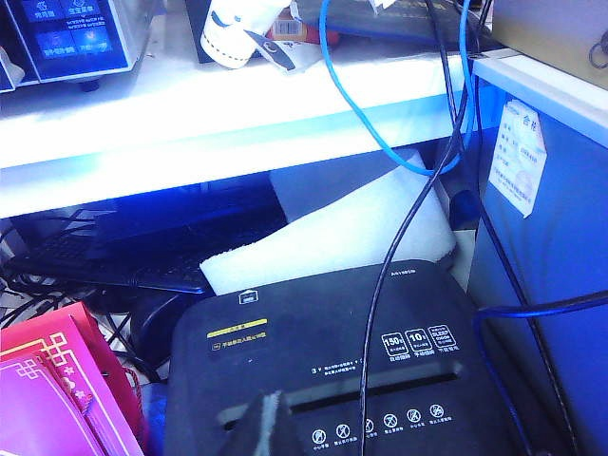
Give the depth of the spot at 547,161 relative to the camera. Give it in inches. 13.2 in.
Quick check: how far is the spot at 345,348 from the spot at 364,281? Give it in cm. 10.0 cm.
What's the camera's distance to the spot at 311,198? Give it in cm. 67.0 cm.
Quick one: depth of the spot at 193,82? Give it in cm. 43.1 cm.
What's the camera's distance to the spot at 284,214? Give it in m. 0.773 m.
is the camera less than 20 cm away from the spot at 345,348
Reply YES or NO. NO.
